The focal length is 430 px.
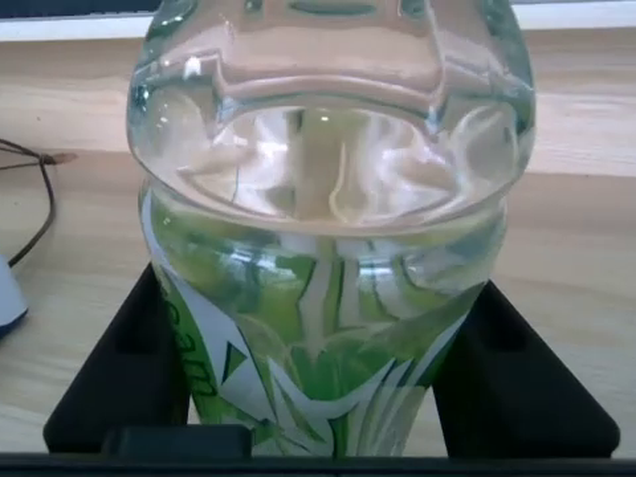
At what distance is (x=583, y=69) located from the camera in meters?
0.434

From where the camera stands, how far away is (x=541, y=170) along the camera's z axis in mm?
491

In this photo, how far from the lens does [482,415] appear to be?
0.079 meters

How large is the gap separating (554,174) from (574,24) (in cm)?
17.6

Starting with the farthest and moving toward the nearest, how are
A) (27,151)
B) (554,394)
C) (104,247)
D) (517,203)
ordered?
(27,151), (517,203), (104,247), (554,394)

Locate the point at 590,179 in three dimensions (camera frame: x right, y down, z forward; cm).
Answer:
(27.9, -6.1, 47.7)

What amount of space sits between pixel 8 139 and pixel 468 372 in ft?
2.438

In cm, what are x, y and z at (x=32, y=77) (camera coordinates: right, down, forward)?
(-39.0, -22.1, 55.2)

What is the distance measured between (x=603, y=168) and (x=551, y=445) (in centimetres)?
49.7

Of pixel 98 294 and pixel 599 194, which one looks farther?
pixel 599 194

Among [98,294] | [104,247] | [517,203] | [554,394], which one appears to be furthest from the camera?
[517,203]

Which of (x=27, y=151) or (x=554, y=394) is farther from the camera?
(x=27, y=151)

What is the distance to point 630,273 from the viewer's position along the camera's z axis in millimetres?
343

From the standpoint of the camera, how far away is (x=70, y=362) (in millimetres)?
260

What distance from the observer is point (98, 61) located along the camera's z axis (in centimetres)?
52.9

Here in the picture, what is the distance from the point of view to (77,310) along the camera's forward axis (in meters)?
0.301

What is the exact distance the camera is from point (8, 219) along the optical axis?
1.362 feet

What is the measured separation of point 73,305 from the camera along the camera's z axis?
0.307m

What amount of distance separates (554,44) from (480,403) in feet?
1.470

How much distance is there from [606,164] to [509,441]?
498mm

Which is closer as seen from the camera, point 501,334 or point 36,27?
point 501,334

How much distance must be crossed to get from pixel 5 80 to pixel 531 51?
65.2 centimetres

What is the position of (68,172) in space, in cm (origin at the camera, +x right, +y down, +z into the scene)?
(-31.9, -8.4, 52.3)
